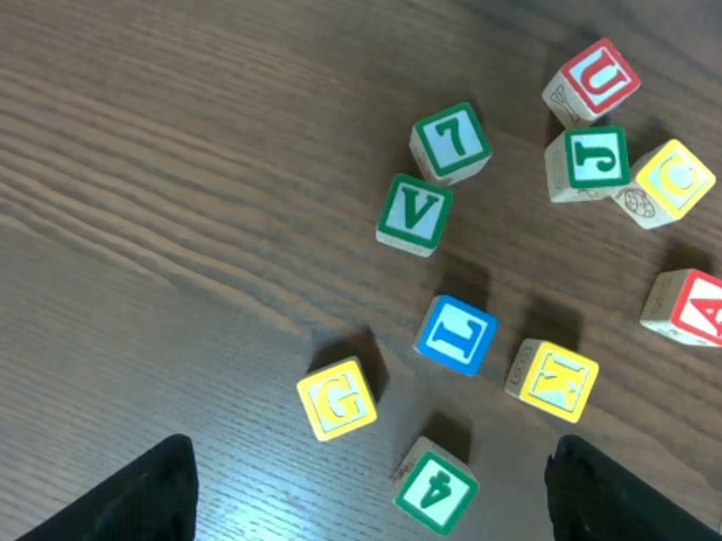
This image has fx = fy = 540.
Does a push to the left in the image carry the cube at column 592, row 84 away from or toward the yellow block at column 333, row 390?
Toward
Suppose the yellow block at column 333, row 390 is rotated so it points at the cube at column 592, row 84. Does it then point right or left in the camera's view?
Right
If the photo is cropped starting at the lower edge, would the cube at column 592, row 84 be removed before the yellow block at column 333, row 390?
No
